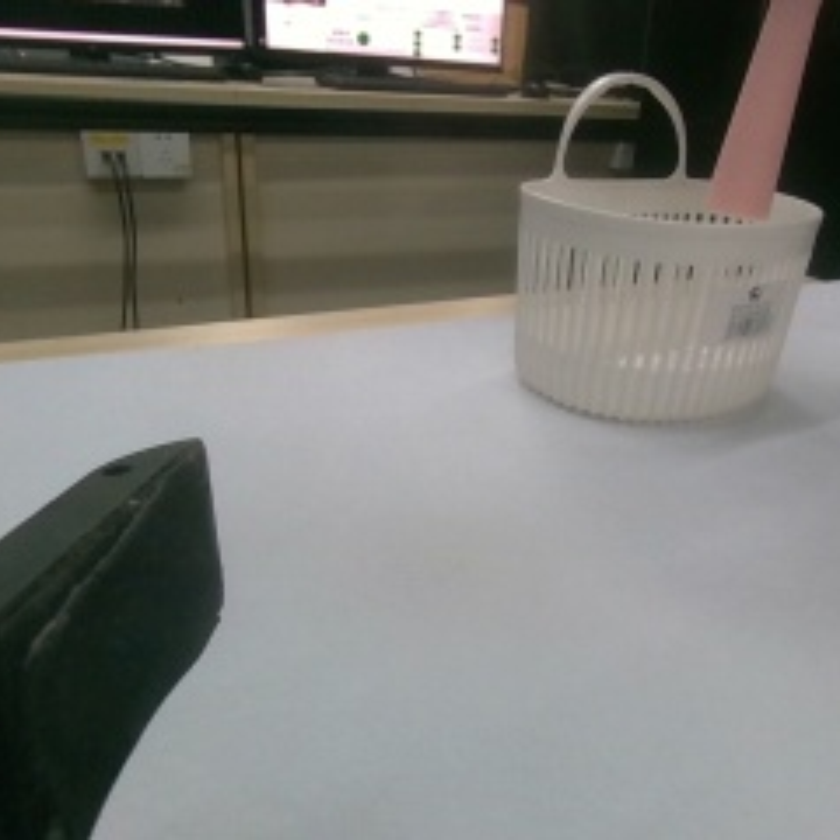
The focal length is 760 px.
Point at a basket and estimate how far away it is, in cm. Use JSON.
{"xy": [663, 299], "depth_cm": 34.1}
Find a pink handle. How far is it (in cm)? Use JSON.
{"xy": [771, 96], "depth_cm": 33.3}
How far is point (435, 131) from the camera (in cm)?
151.1
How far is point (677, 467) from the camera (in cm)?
34.0
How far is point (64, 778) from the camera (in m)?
0.059
